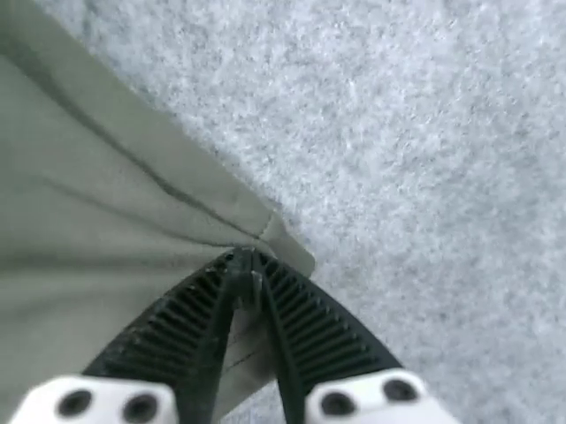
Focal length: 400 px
Query: Distance of the olive shirt near (98, 229) from the lens? Use a full sentence.
Result: The olive shirt near (98, 229) sits 5.3 inches from the camera.
Query: How far is point (510, 232) from where the picture was taken? Use a full sentence.
Result: Seen from the camera, point (510, 232) lies at a depth of 6.1 inches.
Query: What's the camera depth reading for point (28, 225)? Use a full sentence.
Result: Along the camera's viewing axis, point (28, 225) is 5.1 inches out.
